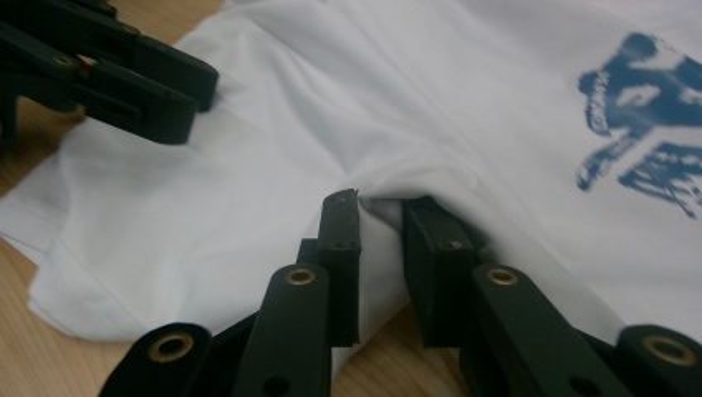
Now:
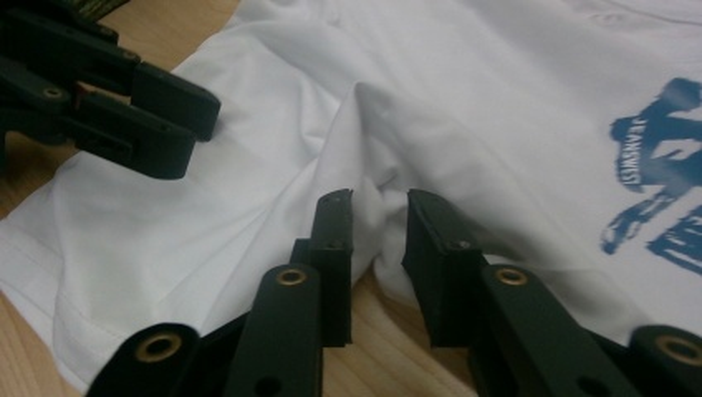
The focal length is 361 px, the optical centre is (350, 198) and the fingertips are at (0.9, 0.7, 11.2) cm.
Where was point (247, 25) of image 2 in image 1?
[241, 8]
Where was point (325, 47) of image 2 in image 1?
[315, 24]
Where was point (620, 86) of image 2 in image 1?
[583, 45]
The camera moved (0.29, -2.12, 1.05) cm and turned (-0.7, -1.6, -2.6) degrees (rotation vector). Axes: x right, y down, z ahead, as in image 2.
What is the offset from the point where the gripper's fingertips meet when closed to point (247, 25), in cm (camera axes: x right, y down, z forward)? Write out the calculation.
In image 1: (241, 8)
Lens distortion: small
With the camera's turn undone = (241, 8) rotated by (0.7, 1.6, 2.6) degrees = (260, -1)
Shift in y = -1 - 25 = -26 px
Pixels from centre = -1 - 198 = -199 px
Depth = (focal length * move down - pixels from centre * move ahead) / shift = (361 * (-2.12) - (-199) * 1.05) / (-26) = (-765.32 - (-208.95)) / (-26) = -556.37 / (-26) = 21.4 cm
Right of the camera = (x - centre x) * depth / focal length = (247 - 350) * 21.4 / 361 = -6.1 cm
Down from the camera = (y - centre y) * depth / focal length = (25 - 198) * 21.4 / 361 = -10.3 cm
Offset = (right, down, depth) - fingertips = (-6.1, -10.3, 21.4) - (0.9, 0.7, 11.2) = (-7.0, -11.0, 10.2) cm
Between the fingers? no
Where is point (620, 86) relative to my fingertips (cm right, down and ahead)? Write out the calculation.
In image 1: (583, 45)
Lens distortion: small
With the camera's turn undone = (583, 45) rotated by (0.7, 1.6, 2.6) degrees = (606, 48)
Shift in y = 48 - 86 = -38 px
Pixels from centre = 48 - 198 = -150 px
Depth = (focal length * move down - pixels from centre * move ahead) / shift = (361 * (-2.12) - (-150) * 1.05) / (-38) = (-765.32 - (-157.5)) / (-38) = -607.82 / (-38) = 16.0 cm
Right of the camera = (x - centre x) * depth / focal length = (620 - 350) * 16.0 / 361 = 12.0 cm
Down from the camera = (y - centre y) * depth / focal length = (86 - 198) * 16.0 / 361 = -5.0 cm
Offset = (right, down, depth) - fingertips = (12.0, -5.0, 16.0) - (0.9, 0.7, 11.2) = (11.1, -5.7, 4.8) cm
Between the fingers? no
